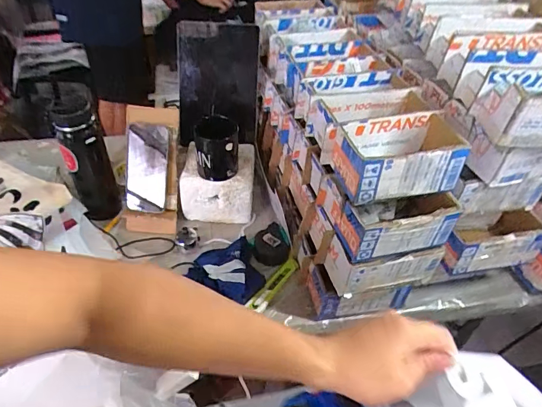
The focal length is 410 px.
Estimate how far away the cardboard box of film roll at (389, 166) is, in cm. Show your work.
Edges: (331, 166), (469, 146)
Real size ≈ 19.9 cm
Size in pixels = √((469 − 331)² + (166 − 146)²) = 139 px
Distance = focal length × real size / size in pixels = 410 × 19.9 / 139 = 58.7 cm
